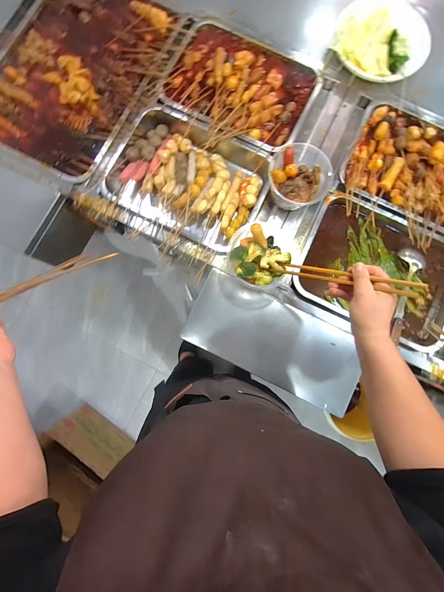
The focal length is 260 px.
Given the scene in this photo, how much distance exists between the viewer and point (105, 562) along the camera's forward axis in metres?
0.174

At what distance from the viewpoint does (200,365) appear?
117.4 centimetres

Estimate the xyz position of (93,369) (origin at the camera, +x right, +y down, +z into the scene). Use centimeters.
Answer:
(-70.7, 40.3, 142.3)

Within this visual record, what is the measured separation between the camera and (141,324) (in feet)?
4.713

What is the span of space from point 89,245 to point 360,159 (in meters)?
1.292

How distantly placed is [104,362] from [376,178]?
1.452 m

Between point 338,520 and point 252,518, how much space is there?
0.221ft

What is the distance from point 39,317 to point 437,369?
1.745 metres

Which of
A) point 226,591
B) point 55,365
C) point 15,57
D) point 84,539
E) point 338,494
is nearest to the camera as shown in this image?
point 226,591

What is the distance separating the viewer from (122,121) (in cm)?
68.4

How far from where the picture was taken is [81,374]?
142.1cm

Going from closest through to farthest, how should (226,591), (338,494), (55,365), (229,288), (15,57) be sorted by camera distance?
(226,591) → (338,494) → (229,288) → (15,57) → (55,365)

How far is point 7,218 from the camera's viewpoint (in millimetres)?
1371

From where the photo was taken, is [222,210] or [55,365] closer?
[222,210]

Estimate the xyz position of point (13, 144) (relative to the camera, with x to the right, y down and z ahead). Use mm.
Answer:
(-552, -402, 686)

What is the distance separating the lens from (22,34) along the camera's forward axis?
0.717 metres

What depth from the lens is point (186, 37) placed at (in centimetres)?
71.8

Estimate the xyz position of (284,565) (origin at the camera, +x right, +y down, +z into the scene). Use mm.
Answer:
(41, 177, 170)

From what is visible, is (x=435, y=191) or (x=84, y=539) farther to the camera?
(x=435, y=191)

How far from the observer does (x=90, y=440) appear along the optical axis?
3.691 ft

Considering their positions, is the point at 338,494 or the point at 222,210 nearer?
the point at 338,494

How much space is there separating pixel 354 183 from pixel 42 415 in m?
1.708

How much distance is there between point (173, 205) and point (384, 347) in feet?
1.814
